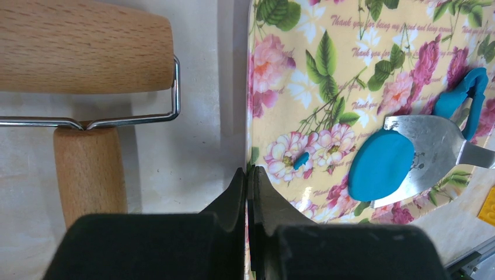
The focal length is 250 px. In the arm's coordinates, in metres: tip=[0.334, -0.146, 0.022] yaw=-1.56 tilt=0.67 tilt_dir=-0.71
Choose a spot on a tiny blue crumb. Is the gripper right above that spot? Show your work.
Tiny blue crumb: pixel (303, 158)
Spot straight below the gripper: (247, 169)
Error right in the image ≈ 0.037 m
Error up in the image ≈ 0.001 m
Image right, in the arm's axes = (cos(yaw), sin(yaw)) = (cos(-1.56), sin(-1.56)) = (0.011, -1.000)
Image up, in the arm's axes = (-sin(yaw), cos(yaw)) = (1.000, 0.011)
Move = error right * image right + error up * image up = 0.037 * (0.011, -1.000) + 0.001 * (1.000, 0.011) = (0.001, -0.037) m
Target = tip + move = (0.334, -0.146) + (0.001, -0.037) = (0.335, -0.183) m
Length of the move = sqrt(0.001^2 + (-0.037)^2) = 0.037 m
Lined up (within 0.02 m)? 0.037 >= 0.02, so no
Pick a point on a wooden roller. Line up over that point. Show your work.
Wooden roller: pixel (83, 46)
Spot straight below the gripper: (247, 169)
Error right in the image ≈ -0.068 m
Error up in the image ≈ 0.072 m
Image right, in the arm's axes = (cos(yaw), sin(yaw)) = (cos(-1.56), sin(-1.56)) = (0.011, -1.000)
Image up, in the arm's axes = (-sin(yaw), cos(yaw)) = (1.000, 0.011)
Move = error right * image right + error up * image up = -0.068 * (0.011, -1.000) + 0.072 * (1.000, 0.011) = (0.071, 0.069) m
Target = tip + move = (0.334, -0.146) + (0.071, 0.069) = (0.405, -0.077) m
Length of the move = sqrt(0.071^2 + 0.069^2) = 0.099 m
Already lined up (within 0.02 m)? 0.099 >= 0.02, so no
